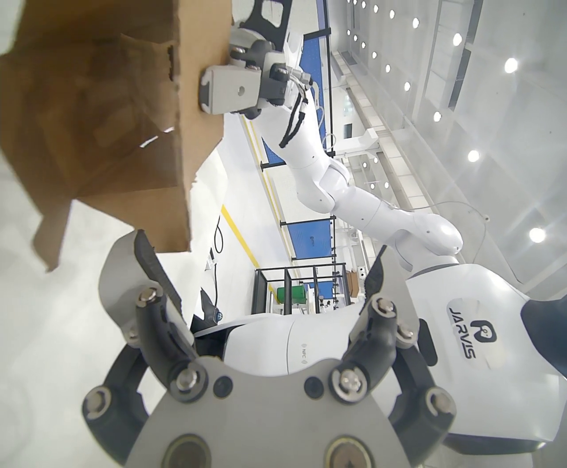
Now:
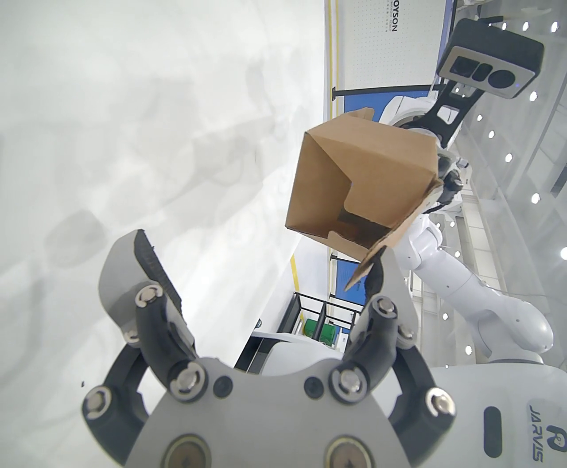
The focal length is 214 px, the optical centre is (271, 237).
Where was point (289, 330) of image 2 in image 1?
[263, 306]
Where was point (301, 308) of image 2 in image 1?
[267, 281]
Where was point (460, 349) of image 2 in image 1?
hidden
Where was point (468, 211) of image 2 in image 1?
[385, 145]
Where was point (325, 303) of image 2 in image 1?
[288, 268]
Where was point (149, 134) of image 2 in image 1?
out of view
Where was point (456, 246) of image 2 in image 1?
[384, 178]
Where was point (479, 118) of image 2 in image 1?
[374, 55]
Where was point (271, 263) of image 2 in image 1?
[182, 258]
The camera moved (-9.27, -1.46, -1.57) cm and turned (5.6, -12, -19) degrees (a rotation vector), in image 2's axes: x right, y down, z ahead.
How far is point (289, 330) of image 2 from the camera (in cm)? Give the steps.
In image 1: (263, 306)
Lens distortion: small
Corrected for the turn = (263, 306) rotated by (-5.6, 12, 19) degrees = (281, 331)
Parallax in x = 281 - 289 = -8 px, too small to triangulate
Depth by eye ~ 246.9 cm
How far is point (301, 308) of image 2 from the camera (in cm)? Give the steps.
In image 1: (267, 281)
Lens distortion: small
Corrected for the turn = (267, 281) rotated by (-5.6, 12, 19) degrees = (294, 307)
Parallax in x = 294 - 301 = -7 px, too small to triangulate
Depth by eye ~ 272.4 cm
